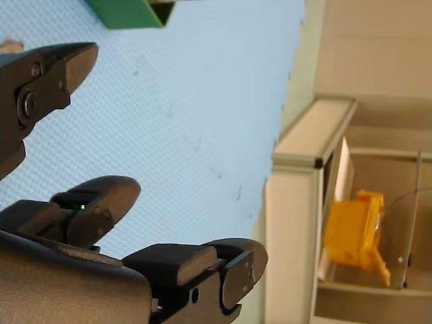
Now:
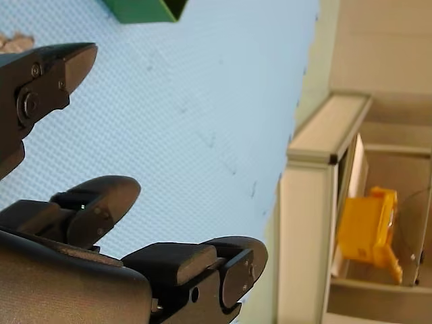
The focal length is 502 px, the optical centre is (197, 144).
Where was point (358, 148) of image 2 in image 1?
[343, 151]
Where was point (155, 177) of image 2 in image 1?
[142, 180]
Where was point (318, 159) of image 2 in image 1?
[304, 163]
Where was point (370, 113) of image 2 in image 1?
[356, 117]
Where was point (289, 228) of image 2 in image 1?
[274, 232]
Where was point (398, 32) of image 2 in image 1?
[384, 36]
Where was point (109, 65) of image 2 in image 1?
[96, 70]
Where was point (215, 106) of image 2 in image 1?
[201, 111]
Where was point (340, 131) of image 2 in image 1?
[325, 135]
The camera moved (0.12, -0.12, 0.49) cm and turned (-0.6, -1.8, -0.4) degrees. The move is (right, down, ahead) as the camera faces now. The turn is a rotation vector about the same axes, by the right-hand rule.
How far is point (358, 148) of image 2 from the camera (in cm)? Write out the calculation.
Match in image 1: (343, 151)
Lens distortion: too large to triangulate
Estimated depth ≈ 166.3 cm
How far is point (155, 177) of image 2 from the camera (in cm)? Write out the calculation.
Match in image 1: (142, 180)
Lens distortion: small
Without the rotation = (142, 180) rotated by (0.6, 1.8, 0.4) degrees = (158, 174)
Parallax in x = 158 − 155 = 3 px, too small to triangulate
Estimated depth ≈ 39.4 cm
